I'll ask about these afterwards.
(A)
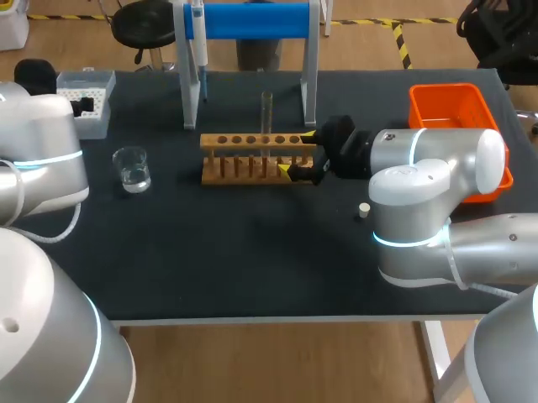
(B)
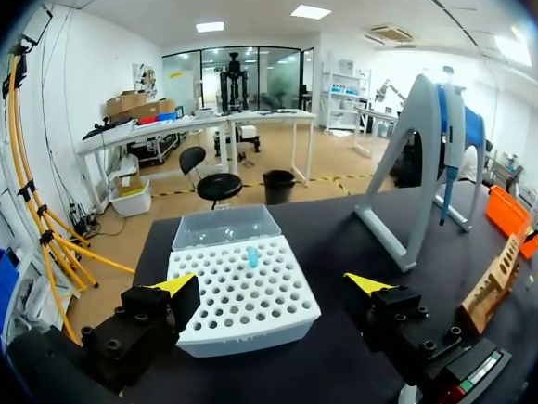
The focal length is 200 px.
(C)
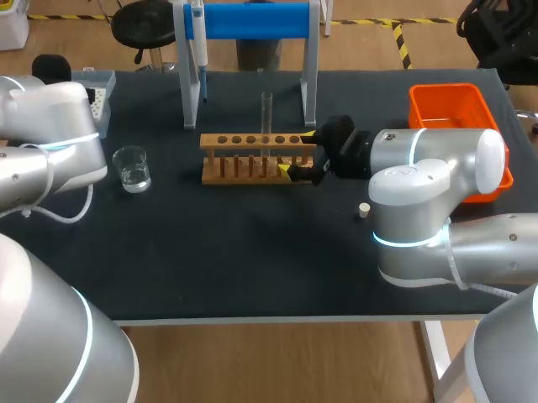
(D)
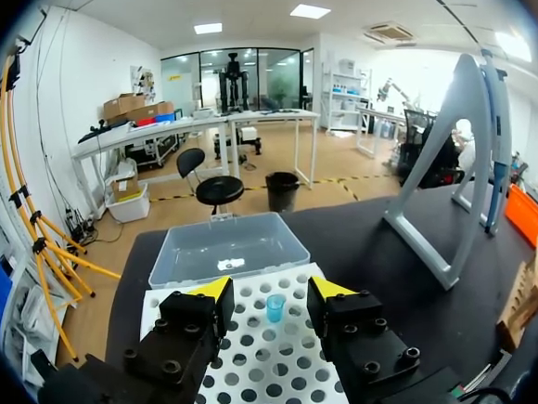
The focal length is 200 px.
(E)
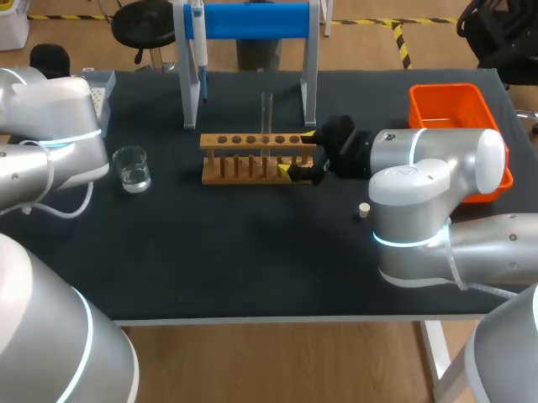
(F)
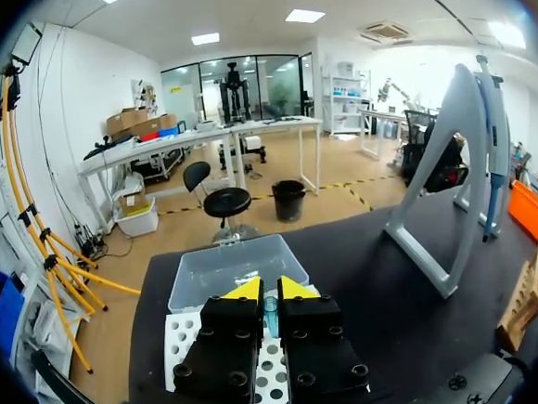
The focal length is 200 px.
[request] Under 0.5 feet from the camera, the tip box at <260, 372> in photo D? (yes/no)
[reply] Yes
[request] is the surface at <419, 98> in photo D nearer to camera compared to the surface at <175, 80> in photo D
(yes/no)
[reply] Yes
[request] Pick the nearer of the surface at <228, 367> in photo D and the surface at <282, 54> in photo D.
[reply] The closer one is the surface at <228, 367> in photo D.
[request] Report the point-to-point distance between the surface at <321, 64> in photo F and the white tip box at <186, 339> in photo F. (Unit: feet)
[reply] Roughly 16.3 feet.
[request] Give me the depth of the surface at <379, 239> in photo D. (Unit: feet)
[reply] About 0.8 feet from the camera.
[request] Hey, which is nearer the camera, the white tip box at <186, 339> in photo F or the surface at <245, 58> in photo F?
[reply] It looks like the white tip box at <186, 339> in photo F is nearer.
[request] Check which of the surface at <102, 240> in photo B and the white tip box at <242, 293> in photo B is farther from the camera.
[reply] the surface at <102, 240> in photo B
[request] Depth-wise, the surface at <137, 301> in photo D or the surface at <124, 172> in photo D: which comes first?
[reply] The closer one is the surface at <137, 301> in photo D.
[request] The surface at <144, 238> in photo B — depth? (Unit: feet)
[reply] Roughly 4.4 feet.
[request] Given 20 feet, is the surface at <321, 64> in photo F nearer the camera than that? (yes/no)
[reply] Yes
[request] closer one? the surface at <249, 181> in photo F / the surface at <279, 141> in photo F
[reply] Should be the surface at <249, 181> in photo F.
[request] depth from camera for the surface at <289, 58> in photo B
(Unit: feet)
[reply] The camera is 14.9 feet from the surface at <289, 58> in photo B.
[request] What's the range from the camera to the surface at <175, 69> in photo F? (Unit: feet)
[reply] Approximately 13.5 feet.
